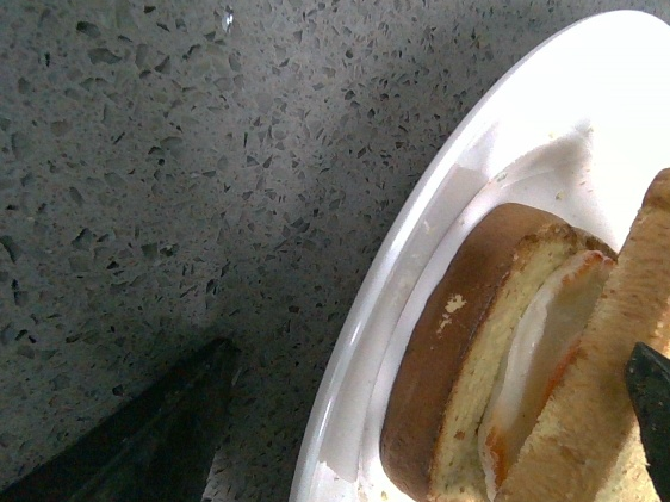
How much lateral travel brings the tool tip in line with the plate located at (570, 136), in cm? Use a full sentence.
The side offset from the fingertips to the plate located at (570, 136) works out to 4.5 centimetres to the right.

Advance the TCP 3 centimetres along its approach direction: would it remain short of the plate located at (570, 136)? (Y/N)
Y

